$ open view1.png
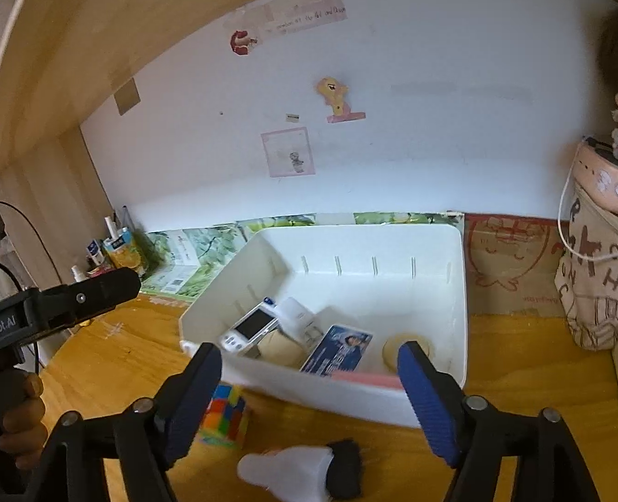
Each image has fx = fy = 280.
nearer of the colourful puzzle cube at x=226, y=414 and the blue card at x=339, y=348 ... the colourful puzzle cube
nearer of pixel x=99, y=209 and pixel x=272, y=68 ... pixel x=272, y=68
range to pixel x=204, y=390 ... 8.9 cm
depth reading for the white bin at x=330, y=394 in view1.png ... 22.7 cm
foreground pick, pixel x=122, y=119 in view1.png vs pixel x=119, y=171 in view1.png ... pixel x=122, y=119 in view1.png
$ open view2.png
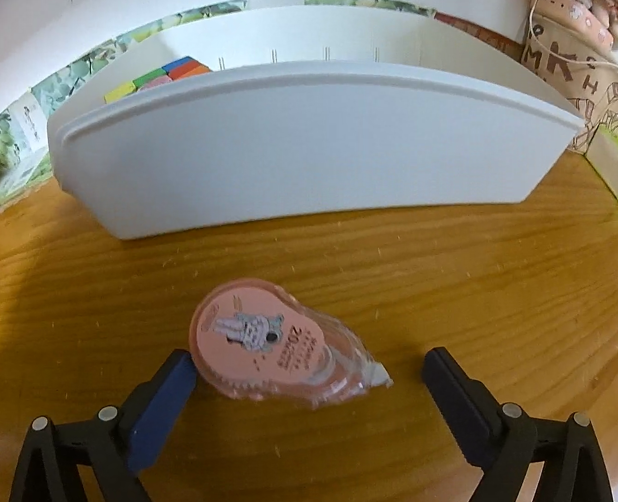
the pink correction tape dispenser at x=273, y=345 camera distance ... 9.7 cm
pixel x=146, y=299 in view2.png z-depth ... 12.8 cm
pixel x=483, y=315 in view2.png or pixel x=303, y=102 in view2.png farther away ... pixel x=483, y=315 in view2.png
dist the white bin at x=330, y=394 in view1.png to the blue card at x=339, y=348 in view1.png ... 7.2 cm
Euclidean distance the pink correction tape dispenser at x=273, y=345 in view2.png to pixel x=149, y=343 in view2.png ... 6.6 cm
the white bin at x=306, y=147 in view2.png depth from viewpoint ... 11.4 cm
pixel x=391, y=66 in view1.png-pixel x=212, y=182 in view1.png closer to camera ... pixel x=391, y=66 in view1.png
